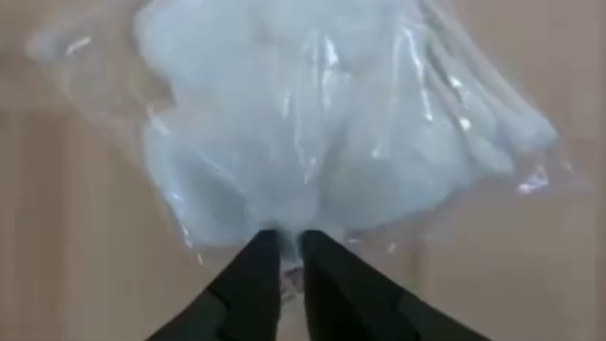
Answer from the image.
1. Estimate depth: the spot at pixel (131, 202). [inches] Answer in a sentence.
In camera coordinates, the spot at pixel (131, 202) has a depth of 4.7 in.
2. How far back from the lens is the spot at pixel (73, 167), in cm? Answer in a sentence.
The range from the camera to the spot at pixel (73, 167) is 11.9 cm.
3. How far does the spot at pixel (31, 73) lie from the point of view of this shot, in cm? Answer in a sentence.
In this image, the depth of the spot at pixel (31, 73) is roughly 11.9 cm.
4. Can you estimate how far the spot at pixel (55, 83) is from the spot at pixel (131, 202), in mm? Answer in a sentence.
As the crow flies, the spot at pixel (131, 202) to the spot at pixel (55, 83) is 38 mm.
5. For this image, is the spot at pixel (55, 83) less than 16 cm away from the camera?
Yes
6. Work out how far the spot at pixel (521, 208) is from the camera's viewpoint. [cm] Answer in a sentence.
The depth of the spot at pixel (521, 208) is 12.6 cm.
